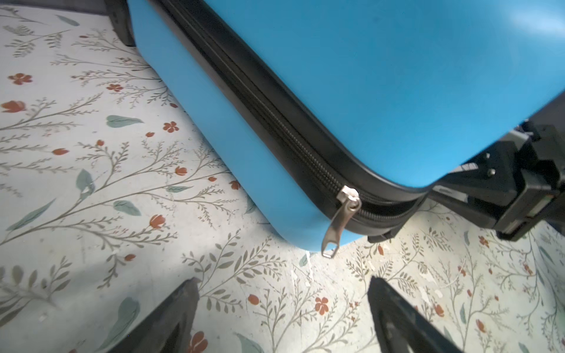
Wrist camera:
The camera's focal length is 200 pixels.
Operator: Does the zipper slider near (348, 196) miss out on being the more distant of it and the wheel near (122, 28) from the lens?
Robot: yes
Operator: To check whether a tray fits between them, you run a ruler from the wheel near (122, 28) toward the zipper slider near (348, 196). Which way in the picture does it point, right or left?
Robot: right
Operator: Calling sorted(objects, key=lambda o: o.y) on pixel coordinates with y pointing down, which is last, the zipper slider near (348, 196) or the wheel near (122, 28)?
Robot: the zipper slider
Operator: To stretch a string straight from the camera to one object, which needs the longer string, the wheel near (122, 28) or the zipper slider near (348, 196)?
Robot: the wheel
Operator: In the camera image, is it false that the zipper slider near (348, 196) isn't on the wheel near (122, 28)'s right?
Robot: yes
